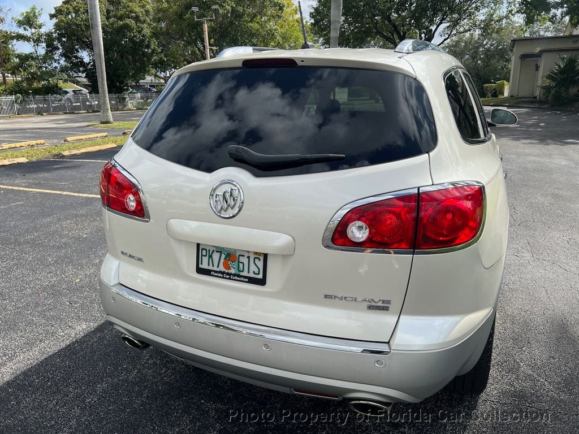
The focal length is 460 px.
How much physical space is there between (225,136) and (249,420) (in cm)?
146

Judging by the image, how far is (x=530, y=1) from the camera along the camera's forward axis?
2428 cm

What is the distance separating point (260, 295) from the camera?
1.97 m

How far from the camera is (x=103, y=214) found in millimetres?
2432

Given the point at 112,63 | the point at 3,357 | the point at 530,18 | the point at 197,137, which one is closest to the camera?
the point at 197,137

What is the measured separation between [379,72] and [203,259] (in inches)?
44.5

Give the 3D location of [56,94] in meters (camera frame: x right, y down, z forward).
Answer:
(-16.86, -8.91, 33.44)

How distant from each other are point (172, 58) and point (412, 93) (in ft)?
140

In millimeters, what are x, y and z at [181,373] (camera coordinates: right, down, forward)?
(-656, 947, 2797)

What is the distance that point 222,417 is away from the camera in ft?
7.91

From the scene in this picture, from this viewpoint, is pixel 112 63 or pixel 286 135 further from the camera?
pixel 112 63

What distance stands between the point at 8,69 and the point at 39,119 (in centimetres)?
1012

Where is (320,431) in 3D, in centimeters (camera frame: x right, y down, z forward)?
(16, 108, 233)

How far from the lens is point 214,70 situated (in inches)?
91.6

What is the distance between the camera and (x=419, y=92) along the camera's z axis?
6.49ft

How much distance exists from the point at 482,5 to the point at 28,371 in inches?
1411

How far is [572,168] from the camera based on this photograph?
8.88 metres

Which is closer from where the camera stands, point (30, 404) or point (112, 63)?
point (30, 404)

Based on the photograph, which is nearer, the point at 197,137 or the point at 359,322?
the point at 359,322

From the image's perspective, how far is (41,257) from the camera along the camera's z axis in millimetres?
4496

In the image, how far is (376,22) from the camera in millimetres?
32000

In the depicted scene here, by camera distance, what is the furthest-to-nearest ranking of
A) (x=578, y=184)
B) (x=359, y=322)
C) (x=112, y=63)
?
(x=112, y=63) > (x=578, y=184) > (x=359, y=322)

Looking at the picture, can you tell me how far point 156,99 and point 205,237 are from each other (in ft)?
3.31
